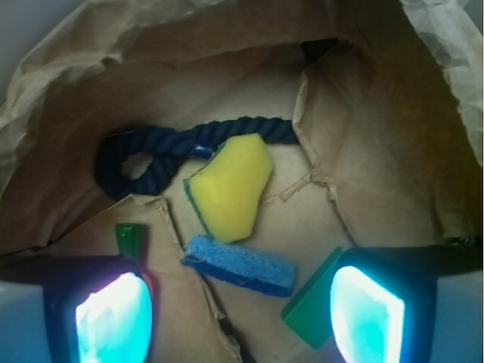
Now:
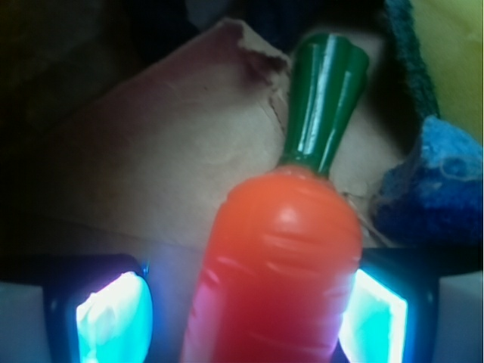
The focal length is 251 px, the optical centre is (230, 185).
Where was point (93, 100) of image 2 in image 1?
[92, 208]
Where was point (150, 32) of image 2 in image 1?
[108, 190]
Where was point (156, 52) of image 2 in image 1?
[111, 195]
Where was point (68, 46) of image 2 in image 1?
[78, 191]
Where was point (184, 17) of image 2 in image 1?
[120, 179]
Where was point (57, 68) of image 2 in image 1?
[76, 199]
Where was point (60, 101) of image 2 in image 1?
[79, 210]
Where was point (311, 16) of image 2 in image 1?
[177, 166]
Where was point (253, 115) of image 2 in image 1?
[153, 213]
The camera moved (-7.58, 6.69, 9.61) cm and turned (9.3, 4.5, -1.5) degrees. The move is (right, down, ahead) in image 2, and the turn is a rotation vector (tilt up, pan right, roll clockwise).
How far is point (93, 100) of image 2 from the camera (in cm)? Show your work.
Same point in image 1: (92, 208)
Lens distortion: small
Corrected for the turn = (92, 208) rotated by (-9.3, -4.5, 1.5) degrees = (59, 248)
Parallax in y = 248 - 100 = 148 px
Pixels from centre = 248 - 185 = 63 px
Depth = (focal length * move down - pixels from centre * move ahead) / parallax = (251 * 6.69 - 63 * 9.61) / 148 = (1679.19 - 605.43) / 148 = 1073.76 / 148 = 7.3 cm
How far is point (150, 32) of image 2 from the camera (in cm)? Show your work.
Same point in image 1: (108, 190)
Lens distortion: too large to triangulate
Depth by eye ≈ 6.2 cm
